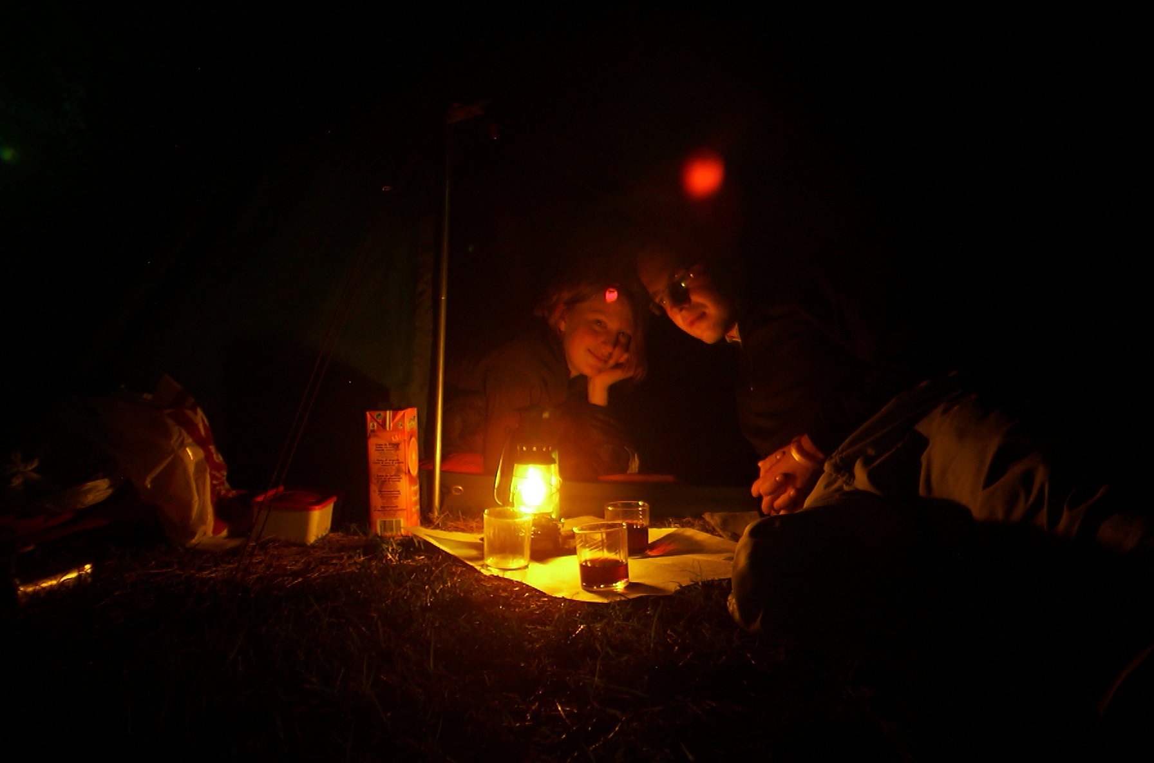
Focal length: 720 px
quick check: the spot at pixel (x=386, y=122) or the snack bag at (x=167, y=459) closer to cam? snack bag at (x=167, y=459)
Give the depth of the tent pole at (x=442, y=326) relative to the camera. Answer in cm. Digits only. 151
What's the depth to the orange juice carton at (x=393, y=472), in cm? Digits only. 133
